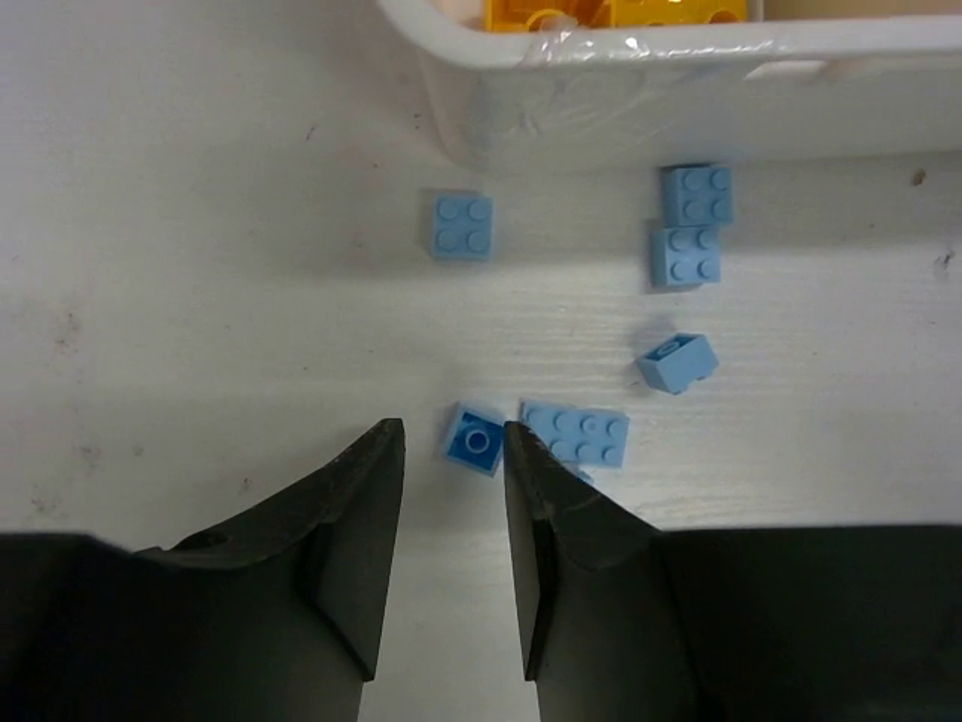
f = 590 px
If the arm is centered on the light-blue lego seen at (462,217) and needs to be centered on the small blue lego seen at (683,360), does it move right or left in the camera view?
right

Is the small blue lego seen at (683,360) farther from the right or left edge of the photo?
left

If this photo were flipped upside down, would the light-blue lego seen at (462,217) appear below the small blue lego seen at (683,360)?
yes

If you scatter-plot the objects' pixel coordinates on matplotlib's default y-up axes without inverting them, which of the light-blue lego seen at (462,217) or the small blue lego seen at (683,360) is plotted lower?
the light-blue lego

